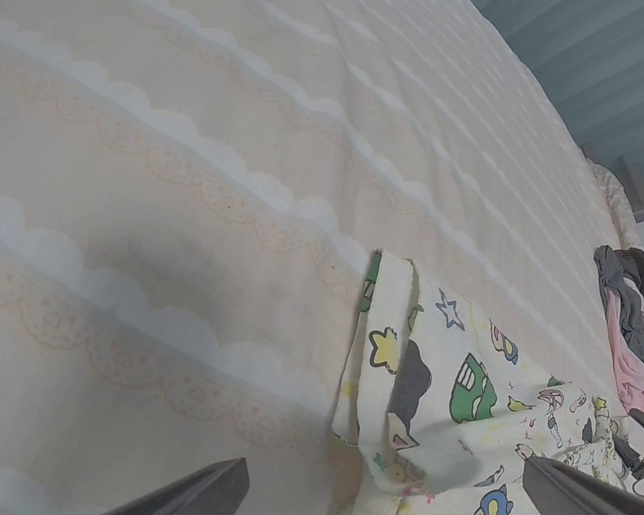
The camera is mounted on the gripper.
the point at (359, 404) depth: 11.5 cm
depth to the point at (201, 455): 9.1 cm
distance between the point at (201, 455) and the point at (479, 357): 14.9 cm
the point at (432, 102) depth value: 28.3 cm
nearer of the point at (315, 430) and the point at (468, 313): the point at (315, 430)
